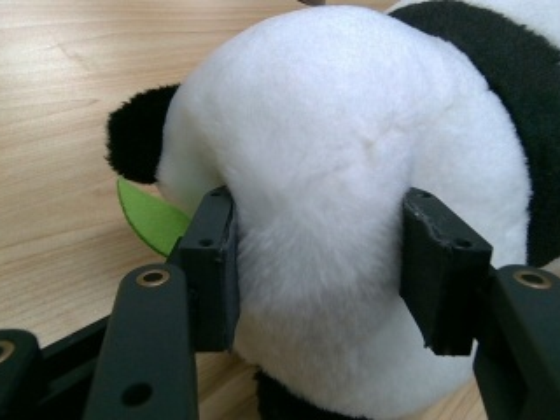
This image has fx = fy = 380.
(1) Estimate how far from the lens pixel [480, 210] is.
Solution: About 10.1 cm from the camera.
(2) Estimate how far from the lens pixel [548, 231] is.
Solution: About 11.6 cm from the camera.
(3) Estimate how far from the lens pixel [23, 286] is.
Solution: About 13.7 cm from the camera.
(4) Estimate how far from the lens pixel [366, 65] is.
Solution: About 10.7 cm from the camera.
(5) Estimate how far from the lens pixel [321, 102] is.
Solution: About 9.7 cm from the camera.
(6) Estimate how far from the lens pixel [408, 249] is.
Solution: About 8.7 cm from the camera.
